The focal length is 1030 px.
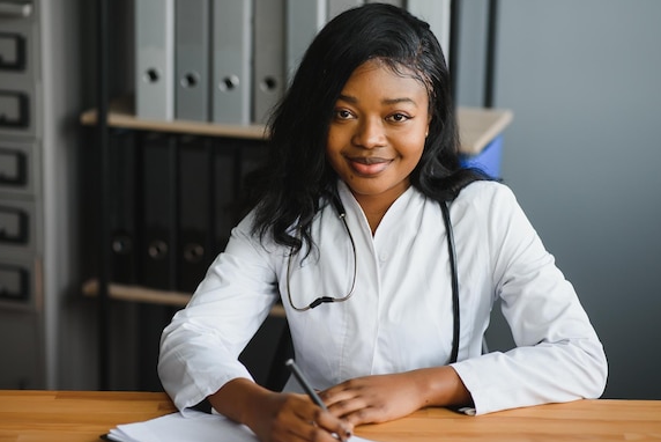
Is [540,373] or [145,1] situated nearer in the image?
[540,373]

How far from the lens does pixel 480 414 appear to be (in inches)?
50.8

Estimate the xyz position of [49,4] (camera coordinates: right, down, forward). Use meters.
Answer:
(-0.65, -0.50, 2.37)

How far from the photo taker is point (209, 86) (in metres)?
2.36

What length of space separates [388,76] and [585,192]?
4.38ft

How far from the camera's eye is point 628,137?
2.59 meters

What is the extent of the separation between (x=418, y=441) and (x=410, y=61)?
0.57 m

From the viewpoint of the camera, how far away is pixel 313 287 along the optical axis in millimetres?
1557

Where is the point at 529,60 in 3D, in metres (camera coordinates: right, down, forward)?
(0.50, -0.40, 2.60)

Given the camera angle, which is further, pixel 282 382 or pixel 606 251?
pixel 606 251

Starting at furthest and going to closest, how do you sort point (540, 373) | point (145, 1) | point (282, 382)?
point (145, 1)
point (282, 382)
point (540, 373)

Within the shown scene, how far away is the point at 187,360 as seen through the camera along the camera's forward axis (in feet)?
4.47

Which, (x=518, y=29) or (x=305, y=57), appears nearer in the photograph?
(x=305, y=57)

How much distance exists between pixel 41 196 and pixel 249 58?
23.7 inches

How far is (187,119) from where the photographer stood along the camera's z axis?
2.38m

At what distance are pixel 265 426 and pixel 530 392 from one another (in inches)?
14.1

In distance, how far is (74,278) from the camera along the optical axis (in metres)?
2.63

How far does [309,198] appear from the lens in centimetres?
159

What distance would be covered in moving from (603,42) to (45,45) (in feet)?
4.40

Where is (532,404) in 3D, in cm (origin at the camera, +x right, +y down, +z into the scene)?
(26, 24, 133)

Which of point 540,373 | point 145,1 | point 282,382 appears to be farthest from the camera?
point 145,1

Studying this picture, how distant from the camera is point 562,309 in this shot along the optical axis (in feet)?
4.72

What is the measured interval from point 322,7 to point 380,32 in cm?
80
